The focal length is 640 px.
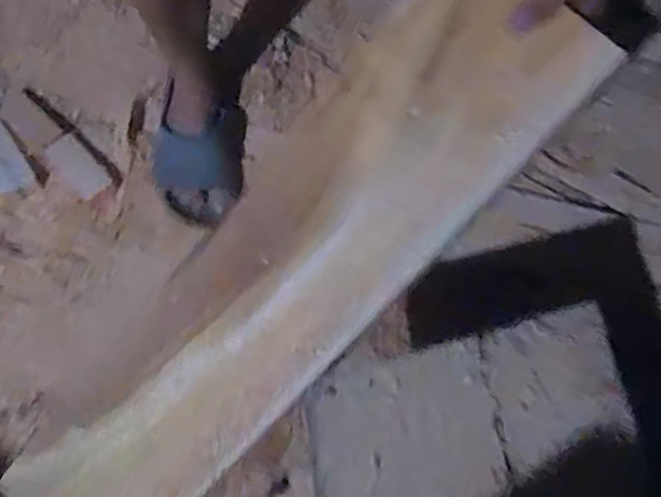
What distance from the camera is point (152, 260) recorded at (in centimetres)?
84.6

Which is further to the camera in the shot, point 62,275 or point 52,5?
point 52,5

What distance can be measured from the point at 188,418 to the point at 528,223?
20.43 inches

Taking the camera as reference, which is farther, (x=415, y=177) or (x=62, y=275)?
(x=62, y=275)

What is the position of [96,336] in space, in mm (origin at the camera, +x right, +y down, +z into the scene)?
(-304, 114, 815)

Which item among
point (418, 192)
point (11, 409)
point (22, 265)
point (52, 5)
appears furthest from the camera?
point (52, 5)

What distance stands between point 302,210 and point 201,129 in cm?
36.1

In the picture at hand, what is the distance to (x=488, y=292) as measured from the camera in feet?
2.73

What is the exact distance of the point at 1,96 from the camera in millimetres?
939

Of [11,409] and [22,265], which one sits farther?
[22,265]

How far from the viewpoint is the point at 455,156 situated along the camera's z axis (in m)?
0.56

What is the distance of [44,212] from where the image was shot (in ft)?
2.87

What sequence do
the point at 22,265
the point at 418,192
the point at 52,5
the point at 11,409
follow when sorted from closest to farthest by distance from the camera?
the point at 418,192 → the point at 11,409 → the point at 22,265 → the point at 52,5

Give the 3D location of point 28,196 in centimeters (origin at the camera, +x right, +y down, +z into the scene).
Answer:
(-42.2, -7.2, 88.0)

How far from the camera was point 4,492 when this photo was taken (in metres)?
0.71

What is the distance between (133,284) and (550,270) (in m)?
0.55

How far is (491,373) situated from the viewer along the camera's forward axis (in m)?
0.53

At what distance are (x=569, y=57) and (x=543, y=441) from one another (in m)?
0.31

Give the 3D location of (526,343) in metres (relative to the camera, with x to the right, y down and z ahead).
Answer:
(0.164, 0.080, 0.536)

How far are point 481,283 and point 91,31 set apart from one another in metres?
0.70

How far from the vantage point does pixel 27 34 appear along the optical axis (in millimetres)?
986

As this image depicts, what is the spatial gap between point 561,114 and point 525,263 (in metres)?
0.35

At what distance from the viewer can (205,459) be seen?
2.035 feet
